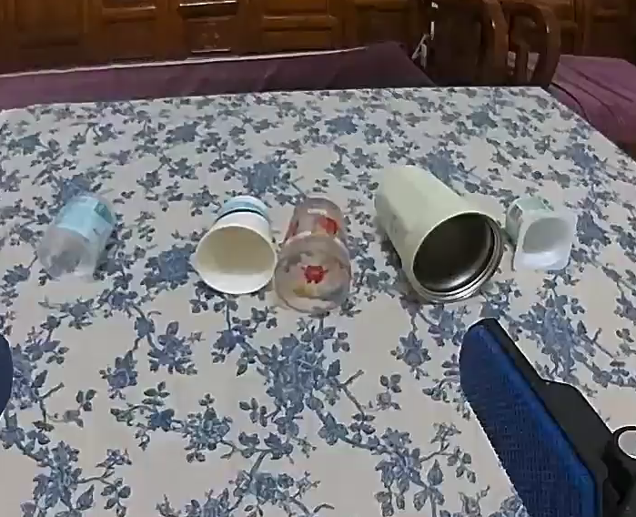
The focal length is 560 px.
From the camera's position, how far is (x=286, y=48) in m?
1.465

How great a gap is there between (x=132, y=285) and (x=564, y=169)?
0.572 metres

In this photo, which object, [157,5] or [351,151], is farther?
[157,5]

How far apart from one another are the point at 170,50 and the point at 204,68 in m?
0.183

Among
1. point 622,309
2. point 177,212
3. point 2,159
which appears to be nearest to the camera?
point 622,309

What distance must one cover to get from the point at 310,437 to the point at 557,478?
1.049 ft

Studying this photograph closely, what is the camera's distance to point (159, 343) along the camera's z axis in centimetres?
44.5

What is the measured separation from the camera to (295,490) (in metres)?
0.347

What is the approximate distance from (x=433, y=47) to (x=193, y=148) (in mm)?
837

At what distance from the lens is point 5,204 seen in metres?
0.599

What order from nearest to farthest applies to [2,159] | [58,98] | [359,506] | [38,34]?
1. [359,506]
2. [2,159]
3. [58,98]
4. [38,34]

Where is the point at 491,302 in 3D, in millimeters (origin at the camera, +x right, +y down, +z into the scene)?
(161, 44, 500)

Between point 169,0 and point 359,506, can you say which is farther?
point 169,0

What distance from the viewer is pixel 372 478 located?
1.169 ft

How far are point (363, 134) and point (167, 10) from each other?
2.970 feet

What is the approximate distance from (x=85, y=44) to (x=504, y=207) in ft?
4.126

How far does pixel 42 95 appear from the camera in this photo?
46.94 inches

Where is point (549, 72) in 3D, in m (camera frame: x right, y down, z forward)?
(0.492, -0.364, 1.047)

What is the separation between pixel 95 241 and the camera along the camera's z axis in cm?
49.0

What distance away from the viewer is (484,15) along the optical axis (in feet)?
3.306

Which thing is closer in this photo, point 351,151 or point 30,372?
point 30,372

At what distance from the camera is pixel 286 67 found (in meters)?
1.328

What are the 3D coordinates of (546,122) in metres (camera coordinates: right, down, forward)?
(0.381, -0.208, 0.846)
